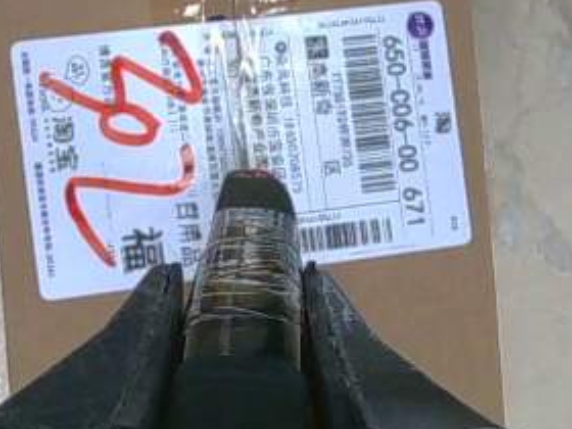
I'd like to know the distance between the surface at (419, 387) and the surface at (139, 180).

15.3 cm

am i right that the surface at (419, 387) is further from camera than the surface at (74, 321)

No

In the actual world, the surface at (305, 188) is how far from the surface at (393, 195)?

2.7 cm

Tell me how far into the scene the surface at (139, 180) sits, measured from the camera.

23.2 cm

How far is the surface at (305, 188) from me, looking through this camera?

23.8 cm

